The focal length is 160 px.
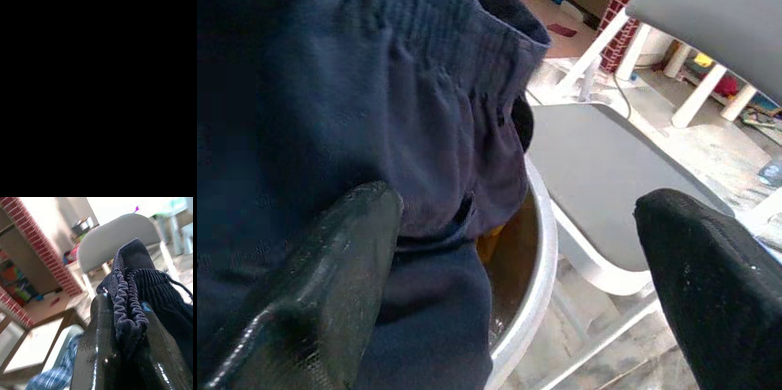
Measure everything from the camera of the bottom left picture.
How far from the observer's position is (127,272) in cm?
10.7

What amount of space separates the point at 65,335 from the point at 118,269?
0.393 m

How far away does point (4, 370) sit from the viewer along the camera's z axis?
87.6 centimetres

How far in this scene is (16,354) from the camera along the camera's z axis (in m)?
0.925

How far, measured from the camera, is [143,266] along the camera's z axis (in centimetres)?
11.8

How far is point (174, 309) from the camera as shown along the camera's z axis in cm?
10.5

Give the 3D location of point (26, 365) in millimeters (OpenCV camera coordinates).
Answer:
(-329, 342, 803)

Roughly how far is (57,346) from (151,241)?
636 millimetres

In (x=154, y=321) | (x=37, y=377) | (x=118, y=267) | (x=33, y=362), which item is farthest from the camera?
(x=33, y=362)

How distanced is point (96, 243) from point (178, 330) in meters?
0.801

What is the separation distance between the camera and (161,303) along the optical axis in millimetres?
105

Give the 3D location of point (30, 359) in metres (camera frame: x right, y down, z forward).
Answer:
(-0.317, 0.320, 0.820)

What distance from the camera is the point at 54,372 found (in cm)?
30.5

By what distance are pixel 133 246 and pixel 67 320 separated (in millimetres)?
837

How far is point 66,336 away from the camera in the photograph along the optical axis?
0.445 m

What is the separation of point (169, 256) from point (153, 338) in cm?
77.4

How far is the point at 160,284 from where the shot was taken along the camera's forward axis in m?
0.109

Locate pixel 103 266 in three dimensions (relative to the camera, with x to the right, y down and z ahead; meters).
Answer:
(0.040, -0.146, 0.870)

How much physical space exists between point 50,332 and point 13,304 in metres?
0.438

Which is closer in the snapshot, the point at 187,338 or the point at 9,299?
the point at 187,338

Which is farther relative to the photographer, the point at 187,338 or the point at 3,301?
the point at 3,301

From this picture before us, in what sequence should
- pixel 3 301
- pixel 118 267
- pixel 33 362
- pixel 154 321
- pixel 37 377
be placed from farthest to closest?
1. pixel 3 301
2. pixel 33 362
3. pixel 37 377
4. pixel 118 267
5. pixel 154 321

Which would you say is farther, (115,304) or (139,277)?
(139,277)
